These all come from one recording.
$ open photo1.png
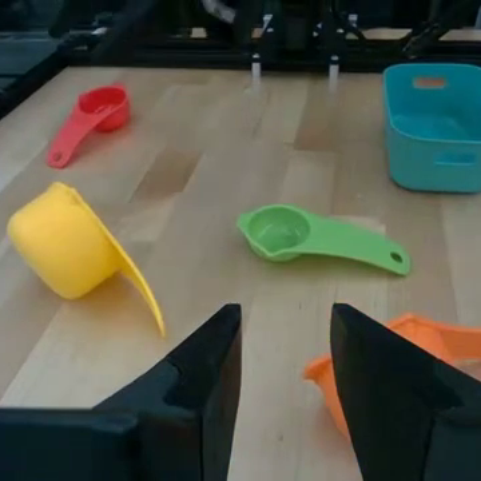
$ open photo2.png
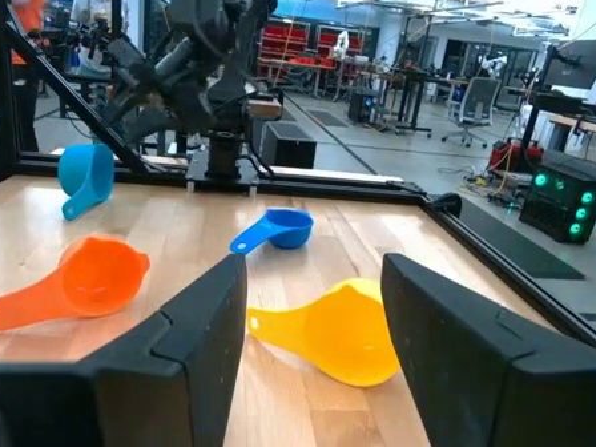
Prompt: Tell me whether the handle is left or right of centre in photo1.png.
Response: right

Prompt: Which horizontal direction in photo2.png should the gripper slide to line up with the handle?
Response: left

